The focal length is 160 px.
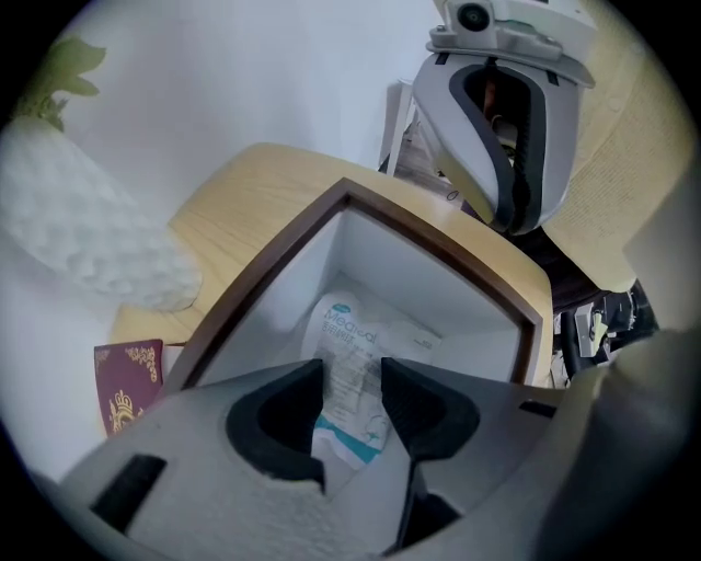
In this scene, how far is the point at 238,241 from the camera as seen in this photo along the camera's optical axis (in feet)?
0.51

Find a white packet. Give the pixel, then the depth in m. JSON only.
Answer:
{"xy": [348, 352], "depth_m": 0.102}

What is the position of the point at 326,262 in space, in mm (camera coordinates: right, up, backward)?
(-14, 10, -95)

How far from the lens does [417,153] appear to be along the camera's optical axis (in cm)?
142.1

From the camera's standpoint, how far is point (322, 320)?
0.398ft

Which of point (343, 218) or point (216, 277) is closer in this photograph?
point (343, 218)

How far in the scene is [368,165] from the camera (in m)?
0.94

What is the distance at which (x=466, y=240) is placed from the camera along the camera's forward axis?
0.617 feet

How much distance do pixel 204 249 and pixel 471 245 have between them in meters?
0.32

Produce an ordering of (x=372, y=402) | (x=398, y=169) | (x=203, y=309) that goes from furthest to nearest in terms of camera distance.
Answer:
(x=398, y=169), (x=203, y=309), (x=372, y=402)

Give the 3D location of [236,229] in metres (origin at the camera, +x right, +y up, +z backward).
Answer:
(-0.130, 0.057, -0.160)

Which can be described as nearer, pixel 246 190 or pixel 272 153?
pixel 246 190

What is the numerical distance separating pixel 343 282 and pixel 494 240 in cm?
23.1

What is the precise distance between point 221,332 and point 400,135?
1465mm

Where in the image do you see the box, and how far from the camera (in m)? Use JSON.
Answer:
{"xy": [438, 247], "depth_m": 0.063}

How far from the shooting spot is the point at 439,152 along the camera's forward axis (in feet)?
0.19

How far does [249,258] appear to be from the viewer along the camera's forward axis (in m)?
0.15

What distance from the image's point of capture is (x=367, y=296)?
0.13 meters
